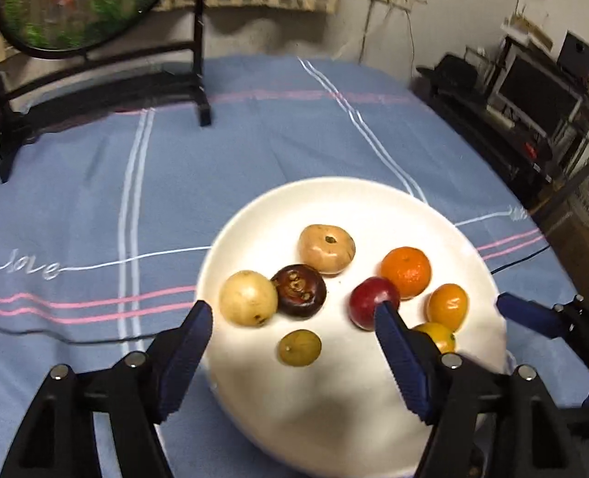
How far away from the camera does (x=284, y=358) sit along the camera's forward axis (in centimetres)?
17.4

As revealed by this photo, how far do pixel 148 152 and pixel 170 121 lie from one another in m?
0.08

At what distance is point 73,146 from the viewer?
0.29m

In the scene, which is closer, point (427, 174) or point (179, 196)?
point (179, 196)

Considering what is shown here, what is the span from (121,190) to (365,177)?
273 millimetres

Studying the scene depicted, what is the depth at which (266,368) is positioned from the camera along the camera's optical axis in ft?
0.58

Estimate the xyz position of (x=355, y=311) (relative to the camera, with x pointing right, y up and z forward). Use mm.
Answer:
(43, -52, 193)

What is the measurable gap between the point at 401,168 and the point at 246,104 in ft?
0.80

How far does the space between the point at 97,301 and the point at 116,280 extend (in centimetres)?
2.5

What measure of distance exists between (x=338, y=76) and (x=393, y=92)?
0.12 meters

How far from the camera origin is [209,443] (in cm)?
14.5

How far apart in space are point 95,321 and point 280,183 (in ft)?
0.73

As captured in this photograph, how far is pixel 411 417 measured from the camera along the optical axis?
0.17 meters

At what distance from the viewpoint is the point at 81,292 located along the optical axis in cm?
18.8

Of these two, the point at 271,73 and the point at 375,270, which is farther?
the point at 271,73

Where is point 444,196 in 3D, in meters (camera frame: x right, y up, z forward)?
(0.187, 0.052, 0.317)

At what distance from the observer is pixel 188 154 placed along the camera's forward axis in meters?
0.31

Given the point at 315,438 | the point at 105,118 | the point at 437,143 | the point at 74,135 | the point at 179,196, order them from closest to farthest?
the point at 315,438
the point at 179,196
the point at 74,135
the point at 105,118
the point at 437,143

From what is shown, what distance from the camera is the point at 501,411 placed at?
0.180ft

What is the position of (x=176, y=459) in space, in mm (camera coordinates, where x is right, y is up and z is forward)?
(-77, -147, 132)

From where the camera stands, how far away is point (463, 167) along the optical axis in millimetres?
371

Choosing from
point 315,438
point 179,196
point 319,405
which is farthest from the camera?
point 179,196
